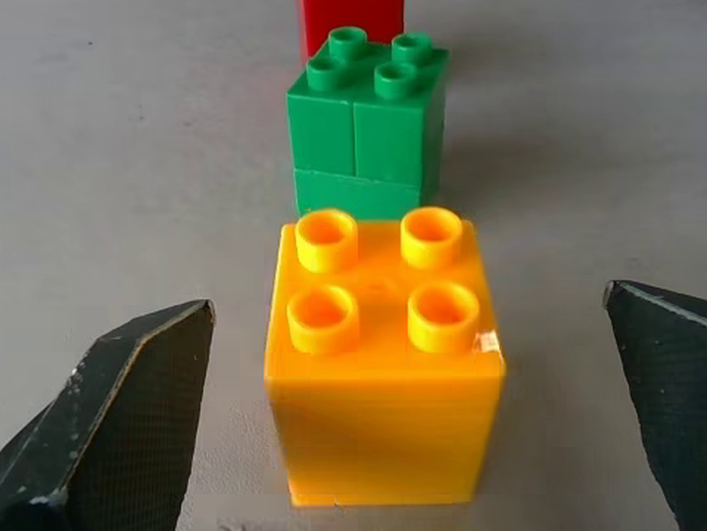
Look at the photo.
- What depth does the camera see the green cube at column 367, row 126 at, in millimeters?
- Its depth is about 131 millimeters.
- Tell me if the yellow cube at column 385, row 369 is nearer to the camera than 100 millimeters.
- Yes
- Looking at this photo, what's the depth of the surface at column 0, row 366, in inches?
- 4.8 inches from the camera.
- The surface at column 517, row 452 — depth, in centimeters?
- Maybe 10.3 centimeters.
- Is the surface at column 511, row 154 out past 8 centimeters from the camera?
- Yes
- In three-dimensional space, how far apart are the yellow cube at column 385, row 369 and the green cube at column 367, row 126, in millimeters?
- I'd say 69 millimeters.
